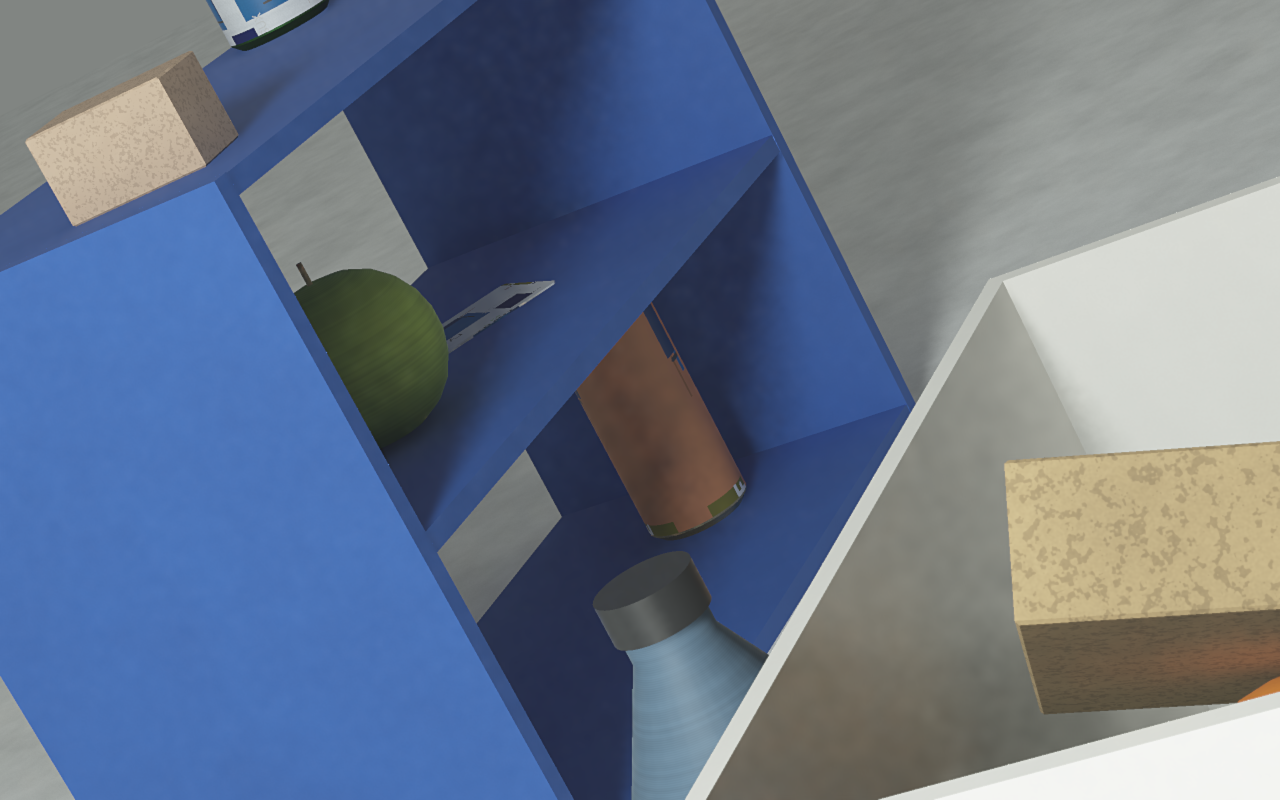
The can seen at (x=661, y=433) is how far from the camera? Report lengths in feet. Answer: I'd say 4.7 feet.
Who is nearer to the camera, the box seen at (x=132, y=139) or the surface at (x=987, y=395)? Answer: The surface at (x=987, y=395), I think.
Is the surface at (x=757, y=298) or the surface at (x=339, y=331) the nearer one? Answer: The surface at (x=339, y=331).
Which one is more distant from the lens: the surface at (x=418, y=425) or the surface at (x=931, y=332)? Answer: The farther one is the surface at (x=931, y=332).
